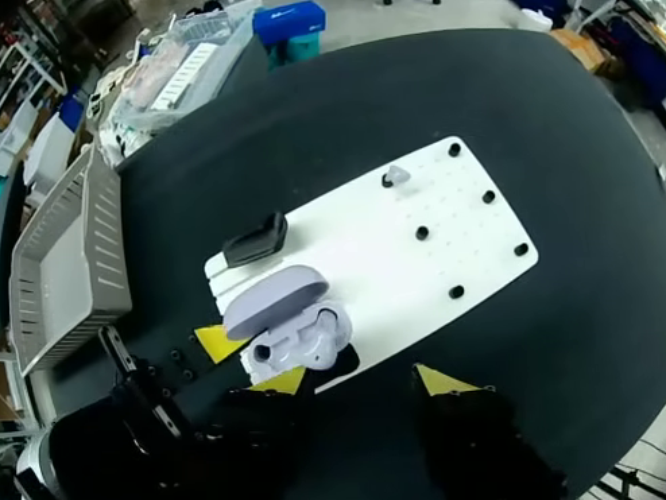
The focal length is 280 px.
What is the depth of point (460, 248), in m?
0.249
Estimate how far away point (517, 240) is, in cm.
24.9
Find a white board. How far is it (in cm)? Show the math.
Location: (391, 279)
Opposite edges: (327, 194), (415, 342)
Size in pixels = √((415 − 327)² + (342 − 194)²) = 172 px
True size ≈ 15.8 cm
Distance from the camera = focal length × true size ÷ size in pixels = 280 × 15.8 ÷ 172 = 25.7 cm
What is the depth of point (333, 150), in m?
0.287
